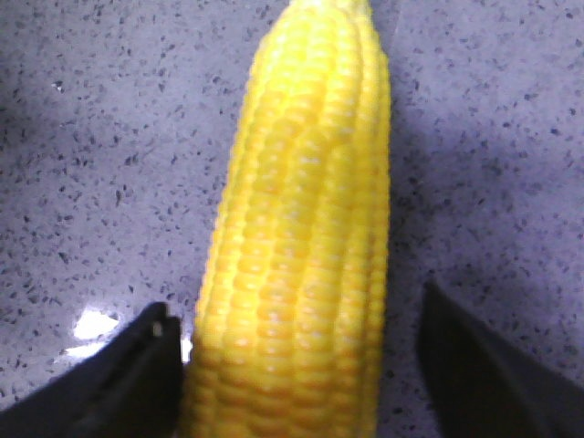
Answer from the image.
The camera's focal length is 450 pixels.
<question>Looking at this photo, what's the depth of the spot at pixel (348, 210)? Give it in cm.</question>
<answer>10.4 cm</answer>
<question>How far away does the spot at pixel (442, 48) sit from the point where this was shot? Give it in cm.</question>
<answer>15.5 cm</answer>
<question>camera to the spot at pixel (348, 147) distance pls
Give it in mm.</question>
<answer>108 mm</answer>
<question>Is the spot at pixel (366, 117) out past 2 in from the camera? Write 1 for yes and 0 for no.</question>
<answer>1</answer>
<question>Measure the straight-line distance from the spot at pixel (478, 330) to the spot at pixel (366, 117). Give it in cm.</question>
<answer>5.6 cm</answer>
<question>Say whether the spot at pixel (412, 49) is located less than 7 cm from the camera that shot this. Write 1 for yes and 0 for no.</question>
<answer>0</answer>
